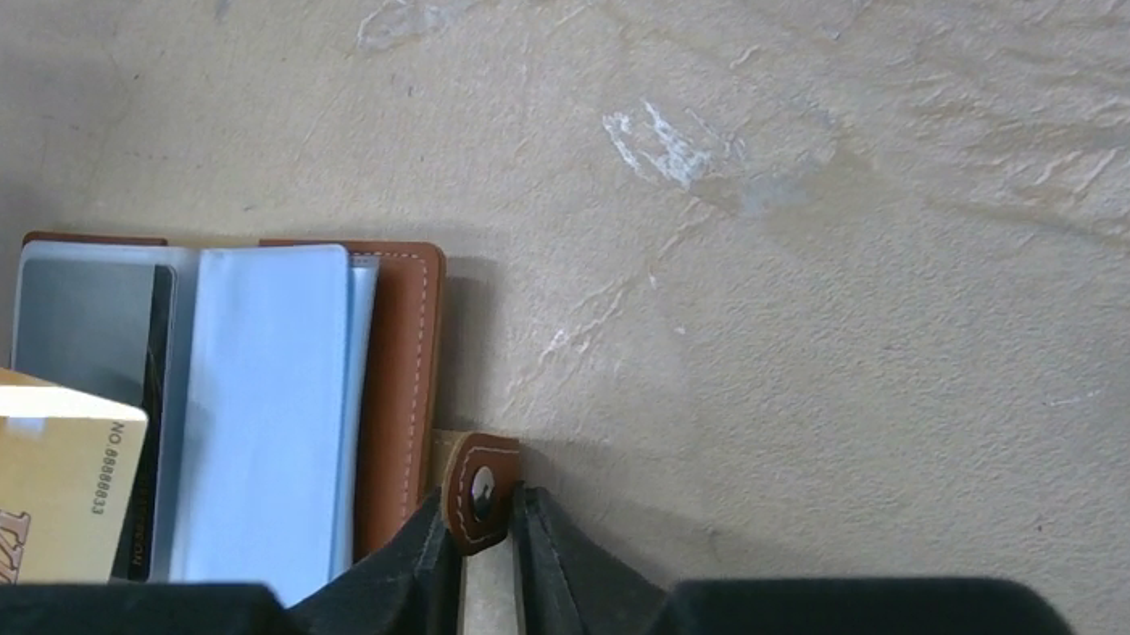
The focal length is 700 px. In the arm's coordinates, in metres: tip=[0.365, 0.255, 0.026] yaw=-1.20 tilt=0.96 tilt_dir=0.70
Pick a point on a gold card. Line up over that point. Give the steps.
Gold card: pixel (18, 458)
Spot straight below the gripper: (490, 475)
Offset right in the picture ≈ -0.114 m
Offset up in the picture ≈ 0.001 m
Picture right, in the arm's axes = (cos(yaw), sin(yaw)) = (cos(-1.20), sin(-1.20)) = (0.362, -0.932)
Picture up, in the arm's axes = (-sin(yaw), cos(yaw)) = (0.932, 0.362)
Move = offset right · picture right + offset up · picture up = -0.114 · (0.362, -0.932) + 0.001 · (0.932, 0.362) = (-0.040, 0.107) m
New position = tip + move = (0.365, 0.255) + (-0.040, 0.107) = (0.325, 0.362) m
Length of the move = √((-0.040)² + 0.107²) = 0.114 m
Already lined up (within 0.02 m)? 0.114 ≥ 0.02, so no
